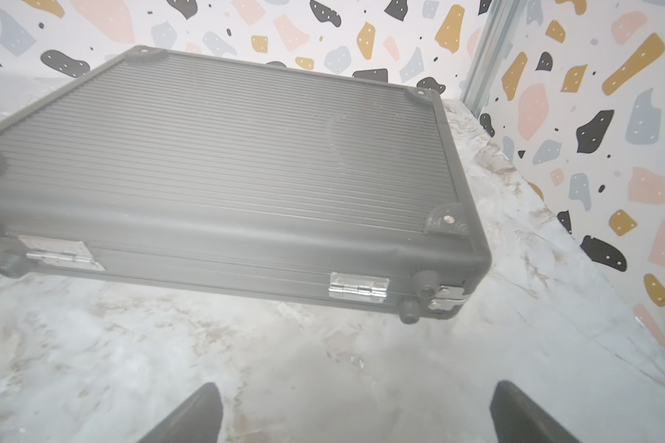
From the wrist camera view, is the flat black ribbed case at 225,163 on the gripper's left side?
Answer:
yes
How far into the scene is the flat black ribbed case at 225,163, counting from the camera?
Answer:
Close to 16.7cm.
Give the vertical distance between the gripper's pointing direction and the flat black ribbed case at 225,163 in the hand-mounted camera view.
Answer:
Estimate: 5.1cm up.
